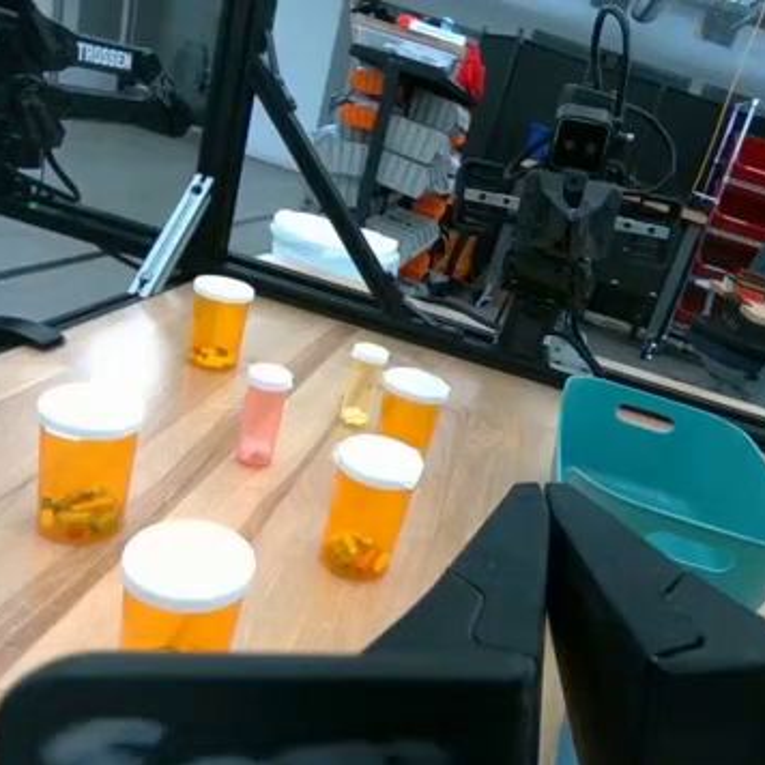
Question: Suppose the image is rotated 180 degrees. Which of the white cap @ (190, 561) or the pink bottle @ (269, 377) would end up nearer the bottom edge?
A: the pink bottle B: the white cap
Answer: A

Question: Relative to the pink bottle @ (269, 377), does the white cap @ (190, 561) belong to the foreground or the background of the shot?
A: the background B: the foreground
Answer: B

